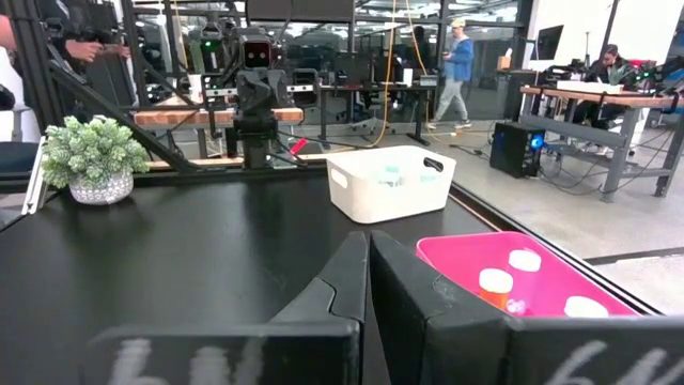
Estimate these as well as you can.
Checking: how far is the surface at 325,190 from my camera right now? 0.68 metres
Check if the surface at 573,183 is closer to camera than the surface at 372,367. No
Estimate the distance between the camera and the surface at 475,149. 4.49 metres
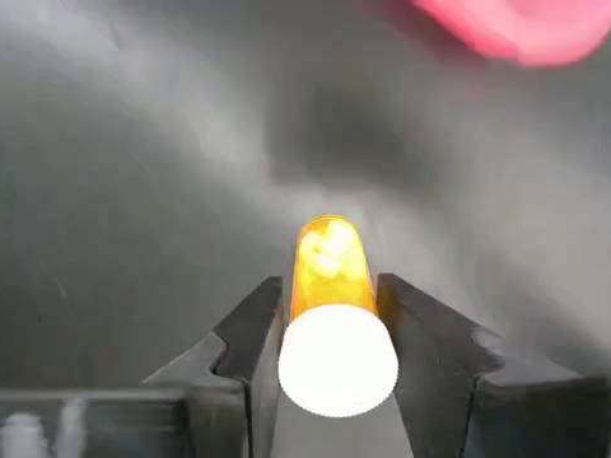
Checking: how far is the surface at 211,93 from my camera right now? 0.24 metres
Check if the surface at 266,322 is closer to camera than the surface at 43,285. Yes
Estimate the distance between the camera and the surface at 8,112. 0.26 metres
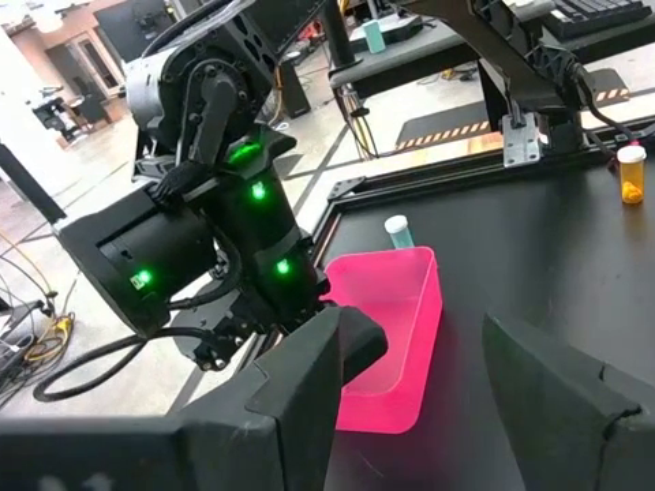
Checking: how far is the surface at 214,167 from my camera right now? 0.26 metres
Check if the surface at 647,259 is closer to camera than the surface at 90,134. Yes
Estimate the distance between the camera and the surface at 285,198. 0.30 metres
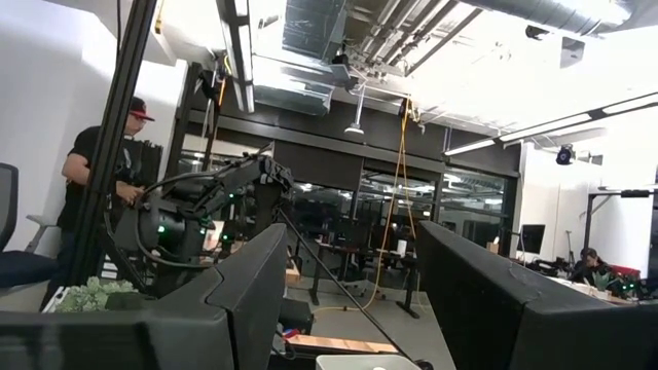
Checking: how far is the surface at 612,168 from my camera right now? 3.76 metres
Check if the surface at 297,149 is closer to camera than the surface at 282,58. No
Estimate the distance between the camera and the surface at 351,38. 3.43 metres
